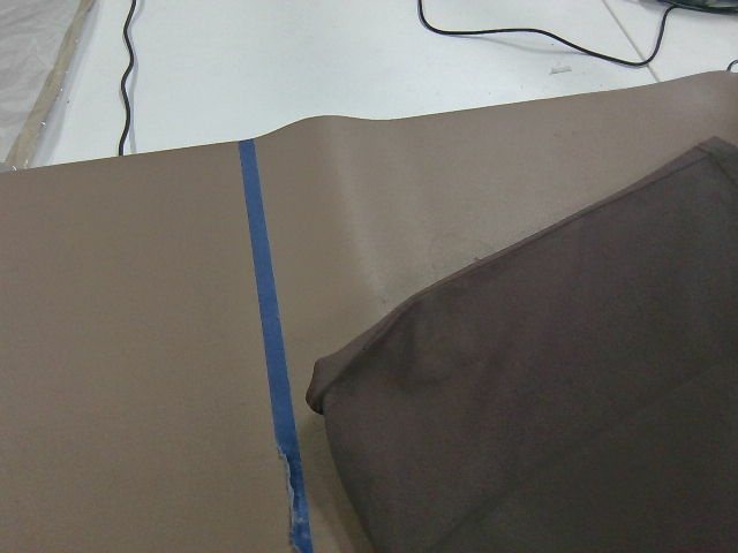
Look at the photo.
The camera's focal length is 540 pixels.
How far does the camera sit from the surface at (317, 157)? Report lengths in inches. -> about 13.6 in
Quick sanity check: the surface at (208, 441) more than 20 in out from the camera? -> no
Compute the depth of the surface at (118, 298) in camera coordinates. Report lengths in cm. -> about 29.3 cm
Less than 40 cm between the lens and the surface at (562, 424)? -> yes
